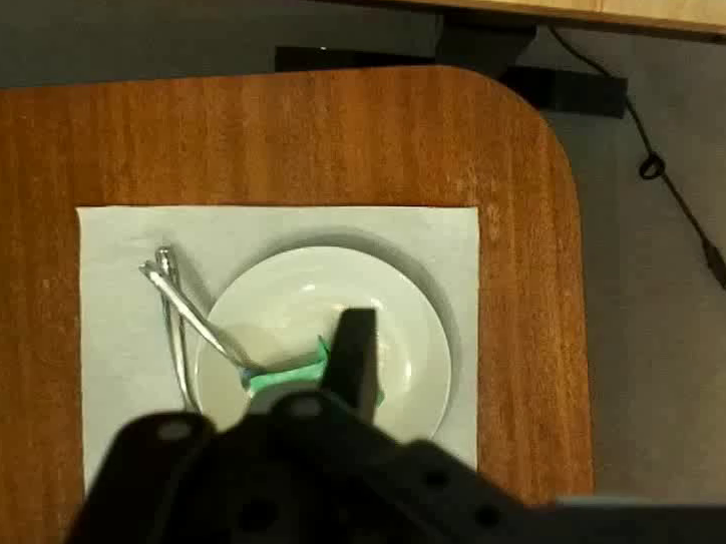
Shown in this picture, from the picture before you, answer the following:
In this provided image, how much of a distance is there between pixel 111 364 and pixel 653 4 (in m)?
0.569

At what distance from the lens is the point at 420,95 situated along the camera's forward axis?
651mm

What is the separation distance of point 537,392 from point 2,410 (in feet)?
1.567

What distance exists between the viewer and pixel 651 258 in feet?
4.688

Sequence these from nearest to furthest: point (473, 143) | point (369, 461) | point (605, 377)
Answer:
1. point (369, 461)
2. point (473, 143)
3. point (605, 377)

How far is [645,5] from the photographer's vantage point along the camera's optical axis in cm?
61.0

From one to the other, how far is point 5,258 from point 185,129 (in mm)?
193

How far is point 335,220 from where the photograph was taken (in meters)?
0.658

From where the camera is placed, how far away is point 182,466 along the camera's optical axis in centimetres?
10.3

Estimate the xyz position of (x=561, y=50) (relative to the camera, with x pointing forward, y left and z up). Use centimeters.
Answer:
(140.8, -38.9, 43.6)

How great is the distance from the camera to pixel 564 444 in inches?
26.24

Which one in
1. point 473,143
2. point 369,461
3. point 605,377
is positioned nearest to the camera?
point 369,461

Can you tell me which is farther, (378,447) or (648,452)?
(648,452)

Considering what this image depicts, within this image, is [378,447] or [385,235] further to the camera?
[385,235]

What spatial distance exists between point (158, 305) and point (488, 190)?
1.018 ft

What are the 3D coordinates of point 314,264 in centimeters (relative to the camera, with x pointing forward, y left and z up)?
(64.2, 4.1, 0.6)

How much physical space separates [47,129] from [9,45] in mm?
973

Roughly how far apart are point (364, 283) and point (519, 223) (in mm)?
150

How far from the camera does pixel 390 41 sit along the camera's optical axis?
4.767ft

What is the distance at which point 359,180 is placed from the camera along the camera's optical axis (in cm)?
65.8

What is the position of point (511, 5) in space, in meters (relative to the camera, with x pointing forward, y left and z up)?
(0.629, -0.130, 0.233)

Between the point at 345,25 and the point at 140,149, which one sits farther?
the point at 345,25

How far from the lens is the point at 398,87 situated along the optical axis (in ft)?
2.137
